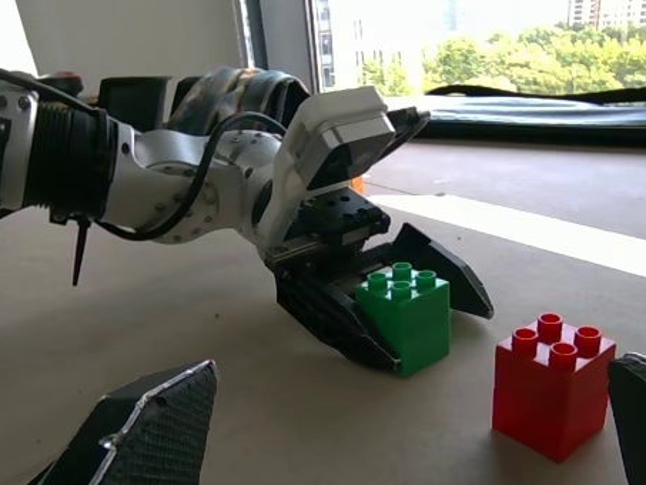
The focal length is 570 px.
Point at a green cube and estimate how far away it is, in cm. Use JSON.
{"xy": [407, 300], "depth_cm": 24.1}
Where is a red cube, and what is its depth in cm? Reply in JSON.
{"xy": [552, 363], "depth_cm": 18.1}
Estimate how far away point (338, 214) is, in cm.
29.2
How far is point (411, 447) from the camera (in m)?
0.214
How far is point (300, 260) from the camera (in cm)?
28.8
